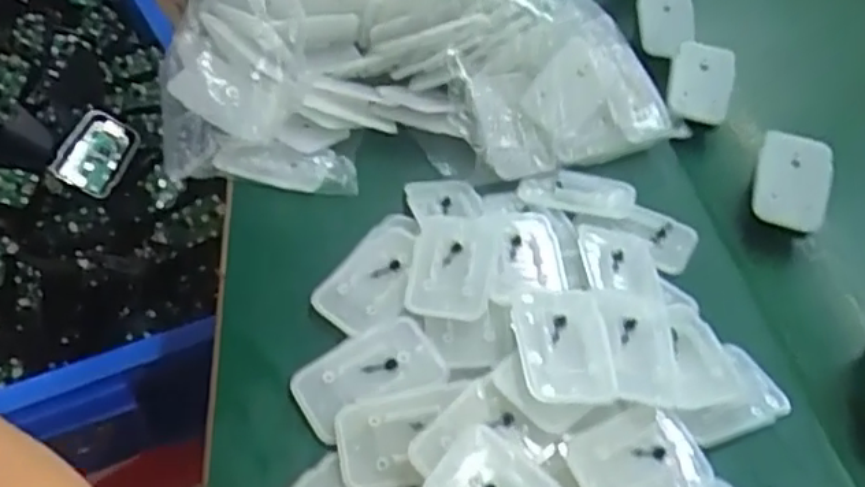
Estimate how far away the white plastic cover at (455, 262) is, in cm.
41.0
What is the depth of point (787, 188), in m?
0.465
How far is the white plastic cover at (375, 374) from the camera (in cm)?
36.6
